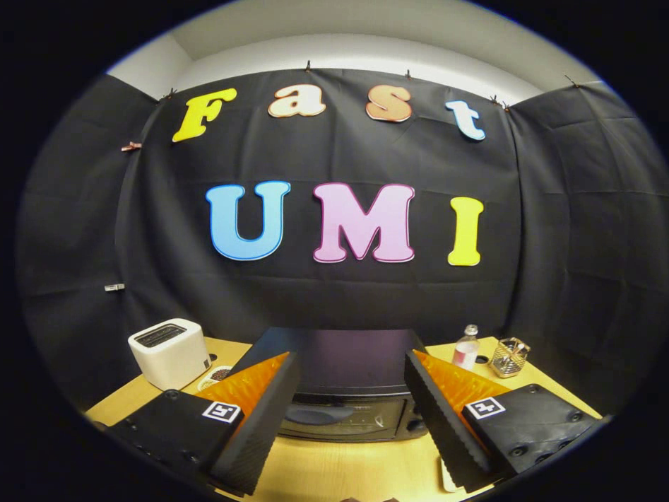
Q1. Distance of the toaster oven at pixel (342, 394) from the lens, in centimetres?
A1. The camera is 23.8 cm from the toaster oven at pixel (342, 394).

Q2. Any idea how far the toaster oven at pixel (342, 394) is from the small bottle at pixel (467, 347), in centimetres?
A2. roughly 35.8 cm

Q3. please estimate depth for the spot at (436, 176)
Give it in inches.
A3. Roughly 32.1 in.

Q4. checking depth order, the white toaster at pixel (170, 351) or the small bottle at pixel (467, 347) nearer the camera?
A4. Should be the white toaster.

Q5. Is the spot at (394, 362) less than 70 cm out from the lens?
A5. yes

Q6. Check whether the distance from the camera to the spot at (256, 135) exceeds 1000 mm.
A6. no

